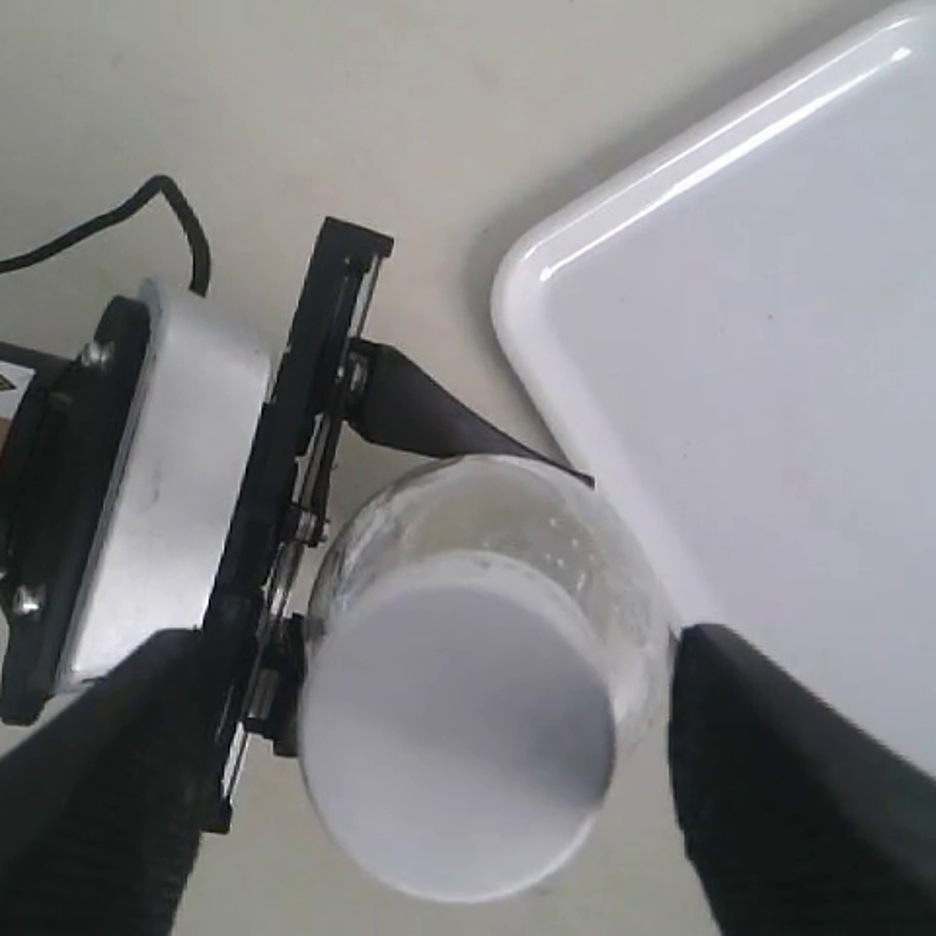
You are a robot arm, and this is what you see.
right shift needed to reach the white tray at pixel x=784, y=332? Yes.
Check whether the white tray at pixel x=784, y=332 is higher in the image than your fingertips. Yes.
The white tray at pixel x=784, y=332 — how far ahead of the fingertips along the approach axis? Roughly 22.3 centimeters.
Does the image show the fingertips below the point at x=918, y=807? No.
